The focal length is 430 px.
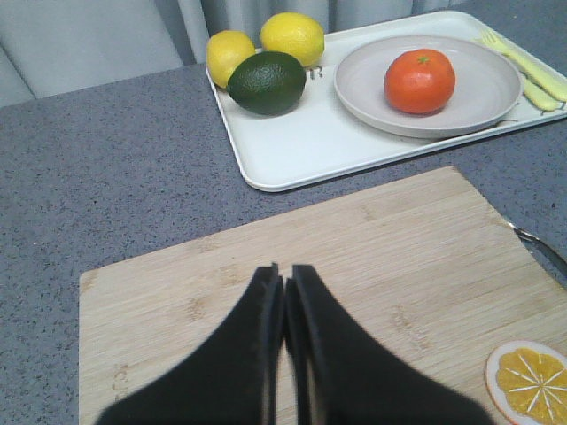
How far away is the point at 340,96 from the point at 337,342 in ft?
1.360

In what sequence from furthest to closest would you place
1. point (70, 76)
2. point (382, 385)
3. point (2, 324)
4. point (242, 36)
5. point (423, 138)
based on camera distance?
point (70, 76)
point (242, 36)
point (423, 138)
point (2, 324)
point (382, 385)

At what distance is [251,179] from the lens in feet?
1.329

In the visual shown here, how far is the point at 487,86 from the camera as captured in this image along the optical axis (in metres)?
0.505

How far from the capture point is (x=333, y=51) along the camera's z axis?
0.591m

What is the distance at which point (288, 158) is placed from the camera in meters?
0.439

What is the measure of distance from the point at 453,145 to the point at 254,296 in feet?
1.286

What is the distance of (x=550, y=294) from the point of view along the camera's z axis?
0.300 metres

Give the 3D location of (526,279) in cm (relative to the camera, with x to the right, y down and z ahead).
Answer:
(17.1, 6.1, 31.0)

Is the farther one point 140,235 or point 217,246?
point 140,235

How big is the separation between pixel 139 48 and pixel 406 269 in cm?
44.1

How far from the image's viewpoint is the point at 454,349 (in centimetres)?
27.8

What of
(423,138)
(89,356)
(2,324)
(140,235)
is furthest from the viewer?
(423,138)

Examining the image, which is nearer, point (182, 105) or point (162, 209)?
point (162, 209)

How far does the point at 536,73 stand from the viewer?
501 millimetres

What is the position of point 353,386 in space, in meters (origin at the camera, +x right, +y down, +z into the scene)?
(0.010, 0.028, 0.063)

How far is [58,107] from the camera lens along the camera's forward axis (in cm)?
54.1

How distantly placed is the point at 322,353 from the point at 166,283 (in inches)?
10.79

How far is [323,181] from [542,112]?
0.250 m

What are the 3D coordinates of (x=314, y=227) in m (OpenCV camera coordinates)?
(0.024, 0.029, 0.356)

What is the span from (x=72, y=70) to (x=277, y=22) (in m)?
0.266

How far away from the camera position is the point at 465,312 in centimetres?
29.6

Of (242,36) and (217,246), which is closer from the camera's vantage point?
(217,246)
